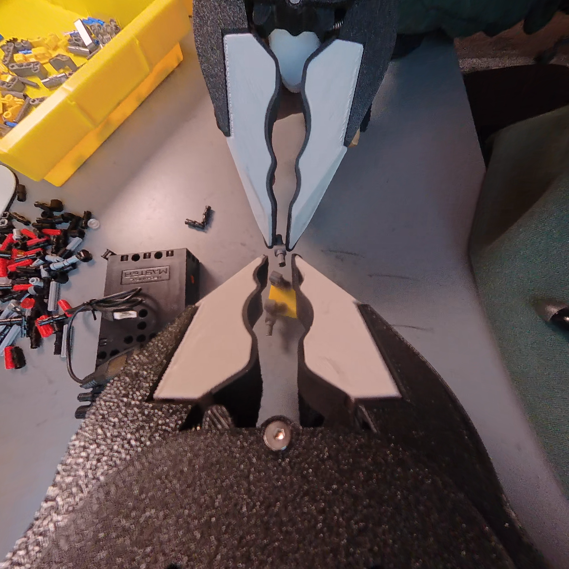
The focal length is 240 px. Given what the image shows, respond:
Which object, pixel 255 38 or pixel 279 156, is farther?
pixel 279 156

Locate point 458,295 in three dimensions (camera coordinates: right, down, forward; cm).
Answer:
(12.8, 0.8, 17.6)

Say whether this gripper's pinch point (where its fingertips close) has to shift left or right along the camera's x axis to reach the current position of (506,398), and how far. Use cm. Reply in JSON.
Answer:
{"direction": "right", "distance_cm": 14.5}

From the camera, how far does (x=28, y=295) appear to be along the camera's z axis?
0.185 m

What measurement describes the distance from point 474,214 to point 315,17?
0.174 meters

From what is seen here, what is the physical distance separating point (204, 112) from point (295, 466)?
29.2 centimetres

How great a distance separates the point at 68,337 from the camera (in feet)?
0.507

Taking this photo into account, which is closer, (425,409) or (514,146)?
(425,409)

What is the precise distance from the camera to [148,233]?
0.202 metres

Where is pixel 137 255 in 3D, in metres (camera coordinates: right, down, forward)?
(-0.104, -0.021, 0.169)

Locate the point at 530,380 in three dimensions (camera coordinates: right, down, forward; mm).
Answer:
(148, 58, 144)

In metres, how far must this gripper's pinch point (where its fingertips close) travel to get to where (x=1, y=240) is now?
0.242

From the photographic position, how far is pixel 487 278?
6.20 inches

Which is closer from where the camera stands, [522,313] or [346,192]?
[522,313]

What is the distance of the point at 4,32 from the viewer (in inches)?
10.89

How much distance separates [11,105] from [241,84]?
0.289 meters

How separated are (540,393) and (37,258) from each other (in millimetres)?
366

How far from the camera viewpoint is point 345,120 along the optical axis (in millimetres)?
120

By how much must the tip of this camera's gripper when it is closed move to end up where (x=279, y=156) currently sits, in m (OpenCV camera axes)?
(-0.005, -0.103, 0.066)

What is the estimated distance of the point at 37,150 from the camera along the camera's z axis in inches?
6.98

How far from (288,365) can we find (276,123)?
0.722 ft

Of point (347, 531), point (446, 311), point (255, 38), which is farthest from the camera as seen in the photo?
point (446, 311)

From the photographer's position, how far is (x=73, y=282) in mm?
192

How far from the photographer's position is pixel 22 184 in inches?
8.48

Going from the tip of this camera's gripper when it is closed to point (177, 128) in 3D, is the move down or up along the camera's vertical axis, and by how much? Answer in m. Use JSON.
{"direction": "up", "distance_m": 0.137}

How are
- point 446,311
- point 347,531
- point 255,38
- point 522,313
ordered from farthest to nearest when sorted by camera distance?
point 446,311 > point 522,313 > point 255,38 > point 347,531

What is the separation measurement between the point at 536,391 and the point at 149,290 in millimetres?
249
